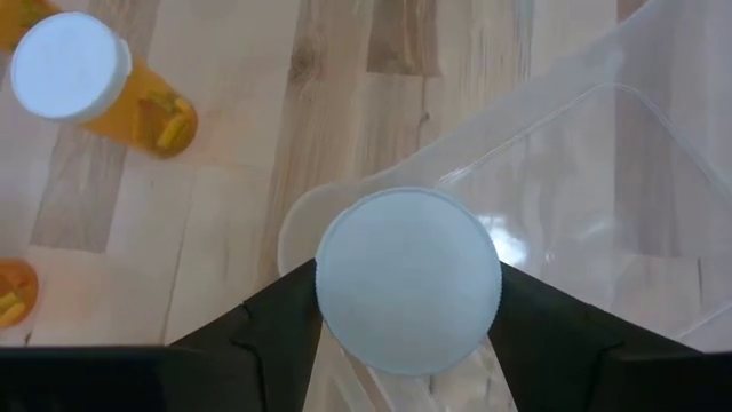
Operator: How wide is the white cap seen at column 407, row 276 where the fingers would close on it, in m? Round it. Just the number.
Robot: 0.04
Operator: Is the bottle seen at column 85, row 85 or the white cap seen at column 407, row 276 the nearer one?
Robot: white cap
